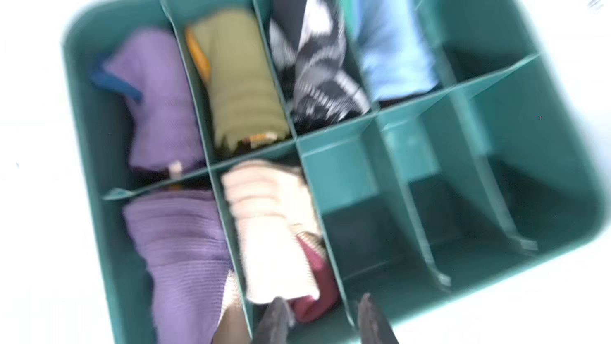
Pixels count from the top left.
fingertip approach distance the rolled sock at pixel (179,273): 5.1 cm
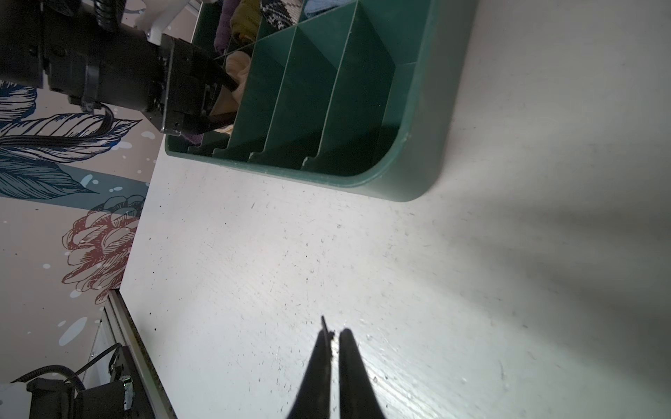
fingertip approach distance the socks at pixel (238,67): 19.5 cm
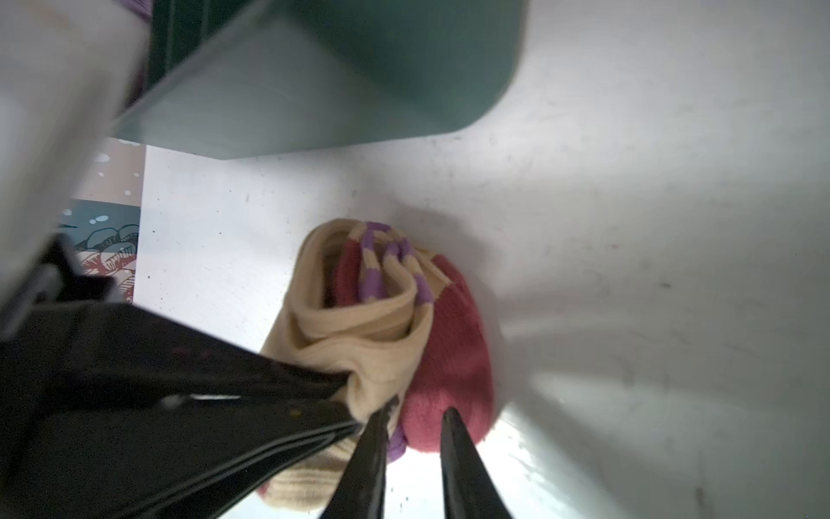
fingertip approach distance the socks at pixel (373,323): 0.8 cm
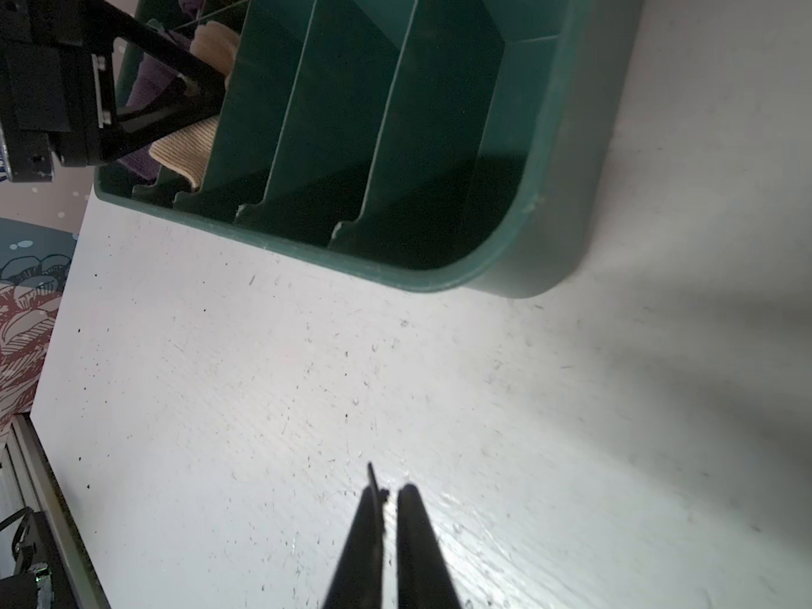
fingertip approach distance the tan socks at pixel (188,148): 16.4 cm
